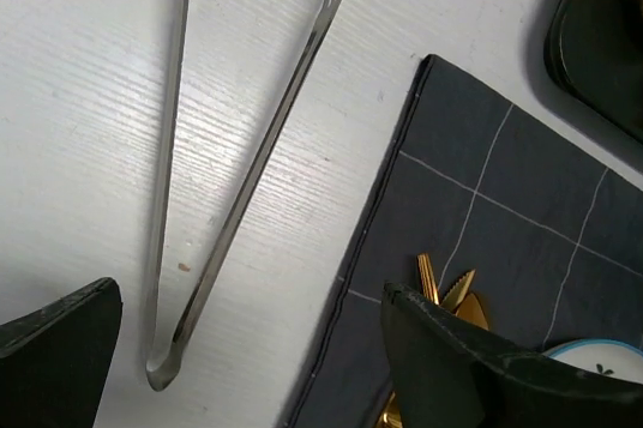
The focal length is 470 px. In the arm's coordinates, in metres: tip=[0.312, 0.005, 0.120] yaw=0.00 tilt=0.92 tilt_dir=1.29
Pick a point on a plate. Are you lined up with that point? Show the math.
Plate: pixel (612, 359)
Where the gripper would land, going straight down: (187, 266)
Error right in the image ≈ 0.302 m
Error up in the image ≈ -0.072 m
Image right, in the arm's axes = (cos(yaw), sin(yaw)) = (cos(0.00), sin(0.00)) = (1.000, 0.000)
Image up, in the arm's axes = (-sin(yaw), cos(yaw)) = (0.000, 1.000)
Move = error right · image right + error up · image up = 0.302 · (1.000, 0.000) + (-0.072) · (0.000, 1.000) = (0.302, -0.072) m
New position = tip + move = (0.312, 0.005) + (0.302, -0.072) = (0.614, -0.067) m
Distance to move = √(0.302² + (-0.072)²) = 0.310 m
Lined up (within 0.02 m)? 0.310 ≥ 0.02, so no
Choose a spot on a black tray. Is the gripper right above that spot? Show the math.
Black tray: pixel (601, 50)
Where the gripper would land, going straight down: (187, 266)
Error right in the image ≈ 0.289 m
Error up in the image ≈ 0.147 m
Image right, in the arm's axes = (cos(yaw), sin(yaw)) = (cos(0.00), sin(0.00)) = (1.000, 0.000)
Image up, in the arm's axes = (-sin(yaw), cos(yaw)) = (0.000, 1.000)
Move = error right · image right + error up · image up = 0.289 · (1.000, 0.000) + 0.147 · (0.000, 1.000) = (0.289, 0.147) m
New position = tip + move = (0.312, 0.005) + (0.289, 0.147) = (0.601, 0.152) m
Distance to move = √(0.289² + 0.147²) = 0.324 m
Lined up (within 0.02 m)? 0.324 ≥ 0.02, so no
